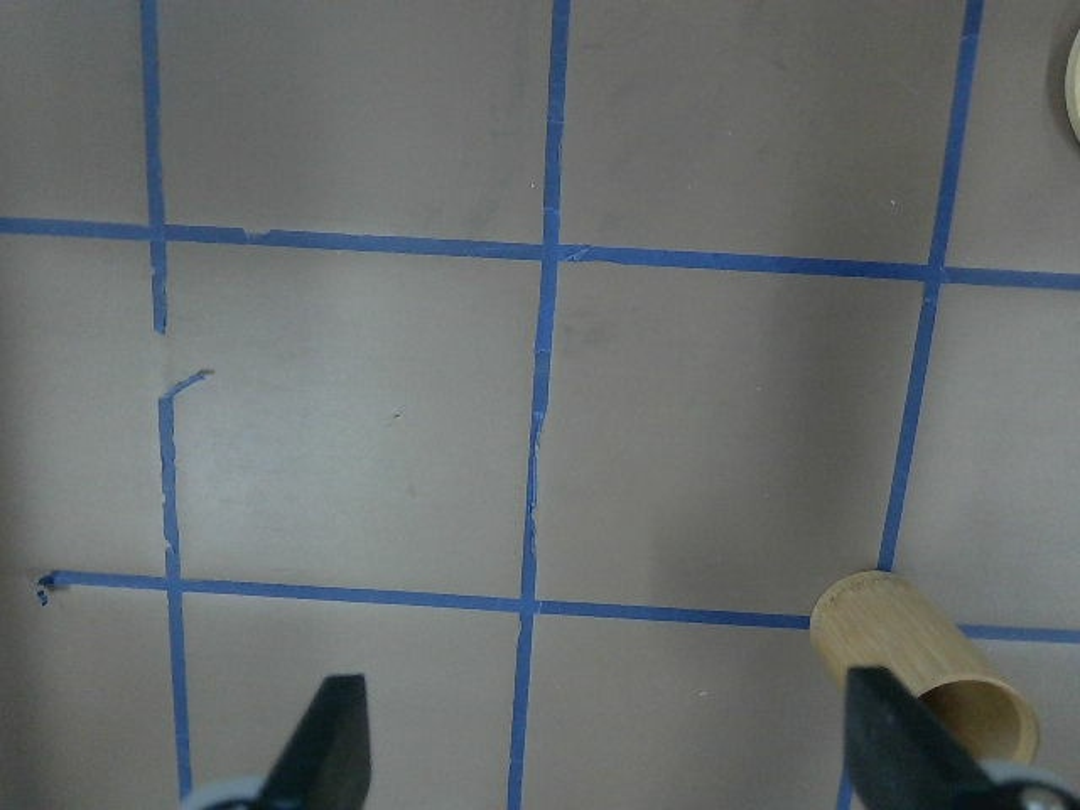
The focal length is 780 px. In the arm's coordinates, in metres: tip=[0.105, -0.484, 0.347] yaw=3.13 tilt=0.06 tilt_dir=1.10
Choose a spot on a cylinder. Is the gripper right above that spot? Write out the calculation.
Cylinder: pixel (871, 620)
Going straight down, the gripper lands at: (576, 407)
Offset right in the picture ≈ 0.175 m
Offset up in the picture ≈ -0.126 m
Picture right, in the arm's axes = (cos(yaw), sin(yaw)) = (cos(3.13), sin(3.13)) = (-1.000, 0.012)
Picture up, in the arm's axes = (-sin(yaw), cos(yaw)) = (-0.012, -1.000)
Move = offset right * picture right + offset up * picture up = 0.175 * (-1.000, 0.012) + (-0.126) * (-0.012, -1.000) = (-0.173, 0.128) m
Target = tip + move = (0.105, -0.484) + (-0.173, 0.128) = (-0.068, -0.356) m
Length of the move = sqrt((-0.173)^2 + 0.128^2) = 0.215 m
Lined up (within 0.02 m)? 0.215 >= 0.02, so no
